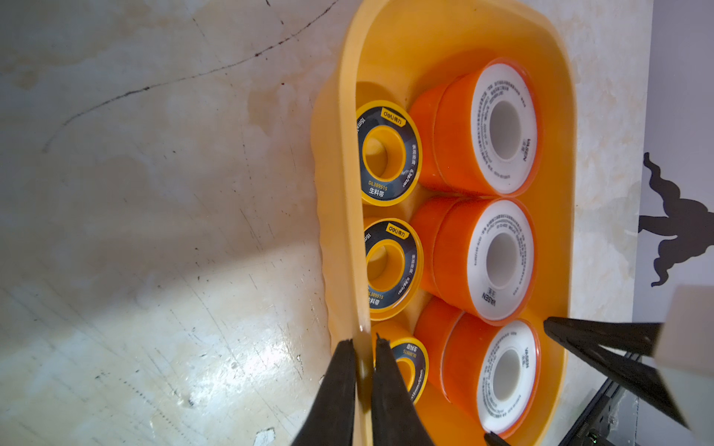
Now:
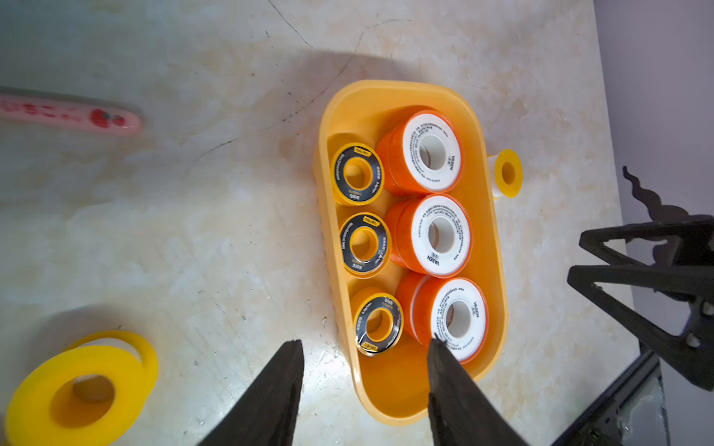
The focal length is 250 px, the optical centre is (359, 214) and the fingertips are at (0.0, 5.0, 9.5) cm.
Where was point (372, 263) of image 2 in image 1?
[393, 294]
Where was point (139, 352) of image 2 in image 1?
out of view
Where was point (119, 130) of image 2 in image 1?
out of view
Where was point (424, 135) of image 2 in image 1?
[498, 100]
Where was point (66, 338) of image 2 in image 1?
out of view
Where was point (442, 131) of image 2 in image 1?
[519, 97]
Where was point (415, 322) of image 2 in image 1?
[448, 379]
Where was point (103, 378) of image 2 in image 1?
out of view
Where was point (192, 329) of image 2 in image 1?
[87, 442]
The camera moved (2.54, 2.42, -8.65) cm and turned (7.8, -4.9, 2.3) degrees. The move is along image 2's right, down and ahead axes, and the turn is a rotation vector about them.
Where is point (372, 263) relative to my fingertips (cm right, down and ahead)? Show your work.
In image 1: (393, 294)
Lens distortion: small
With the camera's turn undone = (393, 294) rotated by (-7.8, 4.9, -2.3) degrees = (422, 333)
Shift in y = 333 − 263 = 70 px
Pixels from centre = 333 − 214 = 119 px
Depth = (focal length × move down − pixels from centre × move ahead) ÷ shift = (250 × 2.42 − 119 × (-8.65)) ÷ 70 = (605 − (-1029.35)) ÷ 70 = 1634.35 ÷ 70 = 23.3 cm
Right of the camera ≈ 1.2 cm
Down from the camera ≈ 4.4 cm
Offset = (right, down, depth) − fingertips = (1.2, 4.4, 23.3) − (0.0, 5.0, 9.5) = (1.2, -0.6, 13.8) cm
Between the fingers? no
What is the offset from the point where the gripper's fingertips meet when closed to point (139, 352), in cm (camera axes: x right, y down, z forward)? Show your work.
In image 1: out of view, so can't triangulate
Depth ≈ 16.0 cm
Right of the camera ≈ -14.2 cm
Down from the camera ≈ 8.4 cm
Offset = (right, down, depth) − fingertips = (-14.2, 8.4, 16.0) − (0.0, 5.0, 9.5) = (-14.2, 3.4, 6.5) cm
Between the fingers? no
